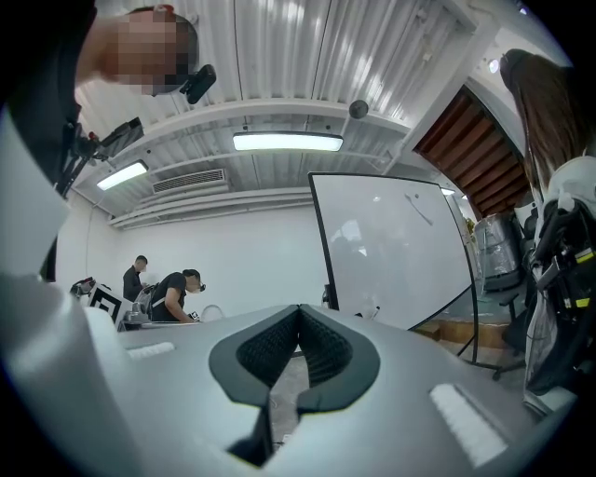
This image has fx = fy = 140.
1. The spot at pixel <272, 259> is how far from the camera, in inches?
Depth: 90 in.
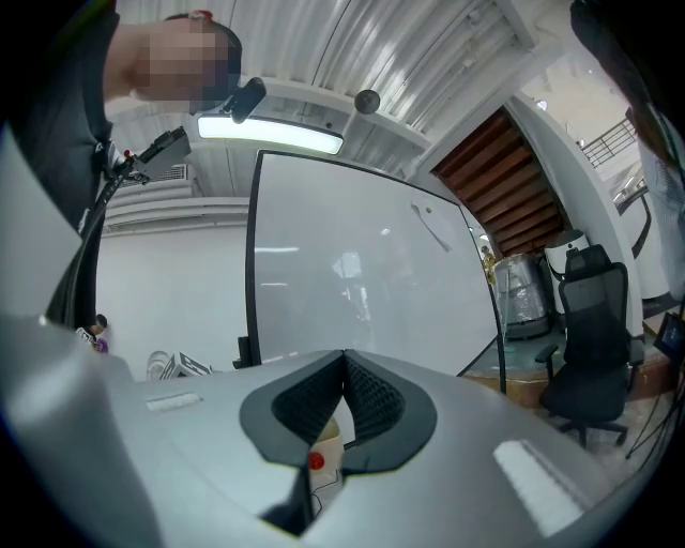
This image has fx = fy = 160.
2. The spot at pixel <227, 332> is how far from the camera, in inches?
Depth: 62 in.
